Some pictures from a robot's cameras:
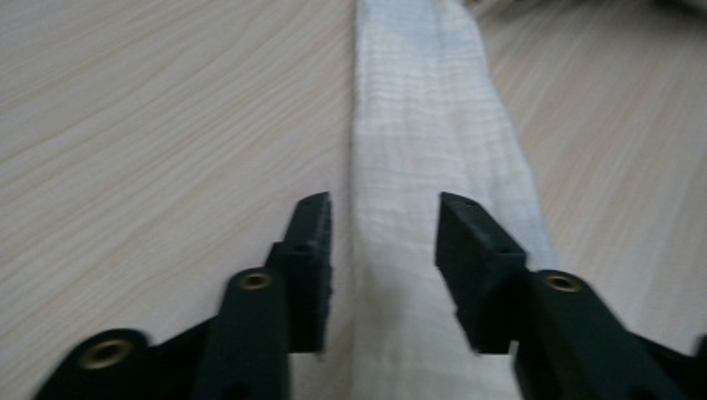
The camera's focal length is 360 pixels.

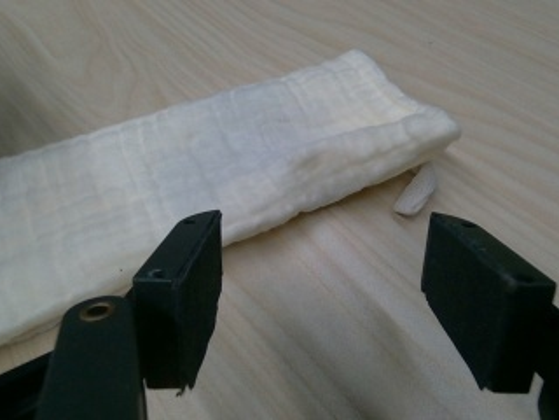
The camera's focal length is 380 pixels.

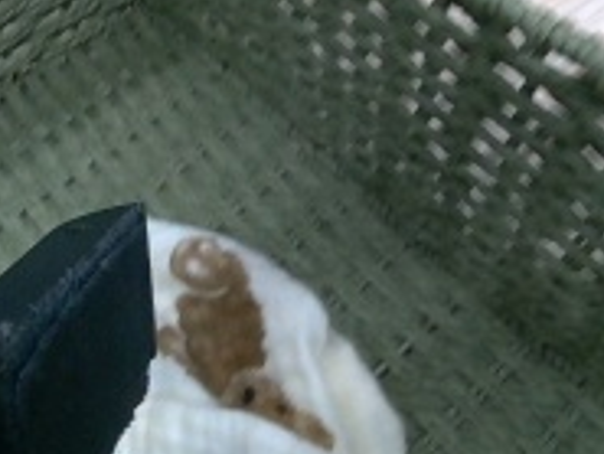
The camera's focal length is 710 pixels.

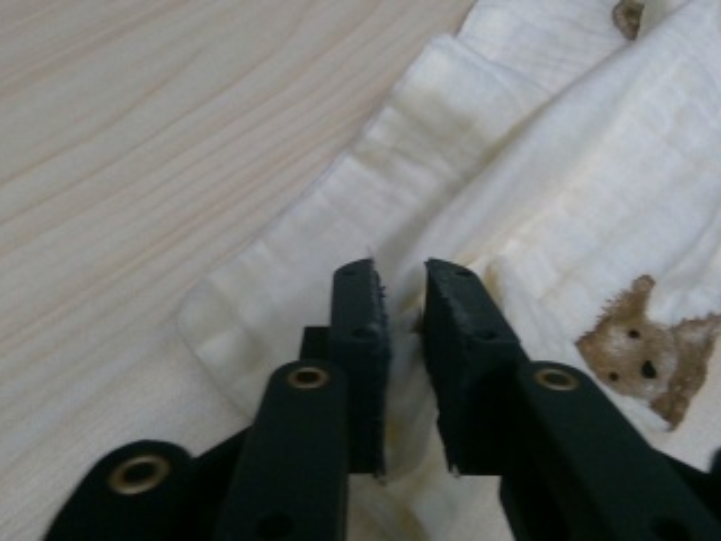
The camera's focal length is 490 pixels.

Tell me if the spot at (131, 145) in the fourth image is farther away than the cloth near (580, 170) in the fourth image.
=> yes
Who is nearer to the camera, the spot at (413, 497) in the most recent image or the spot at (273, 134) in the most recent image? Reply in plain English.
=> Looks like the spot at (413, 497) in the most recent image.
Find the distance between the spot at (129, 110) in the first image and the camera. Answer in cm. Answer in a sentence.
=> I'd estimate 19.1 centimetres.
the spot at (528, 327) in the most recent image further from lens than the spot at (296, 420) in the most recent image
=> yes
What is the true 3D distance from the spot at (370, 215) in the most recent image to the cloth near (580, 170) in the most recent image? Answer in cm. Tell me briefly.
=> Roughly 5.6 centimetres in a straight line.
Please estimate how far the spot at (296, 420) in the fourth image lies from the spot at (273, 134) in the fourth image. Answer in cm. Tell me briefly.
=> Roughly 12.2 centimetres.
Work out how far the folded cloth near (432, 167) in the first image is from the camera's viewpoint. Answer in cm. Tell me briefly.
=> About 17.8 centimetres.
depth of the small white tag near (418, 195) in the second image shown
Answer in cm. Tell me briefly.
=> Around 15.0 centimetres.
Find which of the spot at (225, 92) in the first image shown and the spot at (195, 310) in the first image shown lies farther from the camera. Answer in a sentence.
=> I'd go with the spot at (225, 92) in the first image shown.
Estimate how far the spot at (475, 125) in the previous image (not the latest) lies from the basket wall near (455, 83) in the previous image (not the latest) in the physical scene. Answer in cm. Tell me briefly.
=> Roughly 1.2 centimetres in a straight line.
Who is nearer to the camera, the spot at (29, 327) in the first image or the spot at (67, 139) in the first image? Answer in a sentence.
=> That would be the spot at (29, 327) in the first image.
